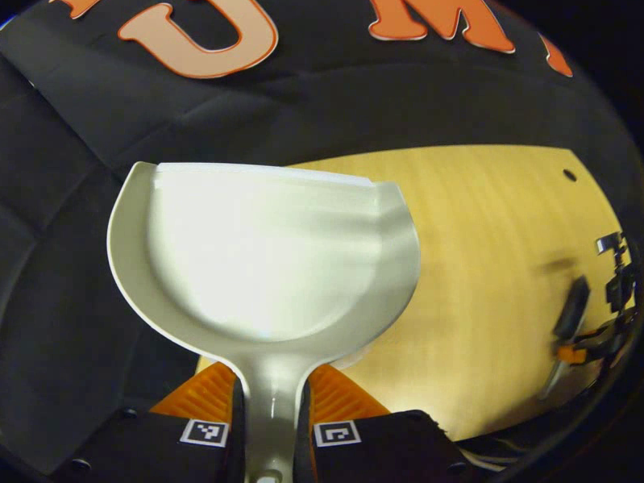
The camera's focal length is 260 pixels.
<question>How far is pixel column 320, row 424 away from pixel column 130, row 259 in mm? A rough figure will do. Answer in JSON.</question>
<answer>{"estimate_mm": 137}</answer>
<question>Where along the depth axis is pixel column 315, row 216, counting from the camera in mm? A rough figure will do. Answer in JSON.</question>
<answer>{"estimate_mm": 173}</answer>
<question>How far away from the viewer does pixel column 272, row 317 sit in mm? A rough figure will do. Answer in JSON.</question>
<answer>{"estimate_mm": 145}</answer>
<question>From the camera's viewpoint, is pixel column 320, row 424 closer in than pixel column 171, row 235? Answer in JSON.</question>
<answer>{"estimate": true}</answer>
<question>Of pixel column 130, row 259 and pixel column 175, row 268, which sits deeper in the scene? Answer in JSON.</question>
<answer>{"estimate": "pixel column 175, row 268"}</answer>
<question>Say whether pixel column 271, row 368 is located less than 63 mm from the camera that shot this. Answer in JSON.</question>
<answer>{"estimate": false}</answer>
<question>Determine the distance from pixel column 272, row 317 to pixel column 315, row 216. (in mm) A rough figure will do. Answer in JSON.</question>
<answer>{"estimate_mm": 79}</answer>
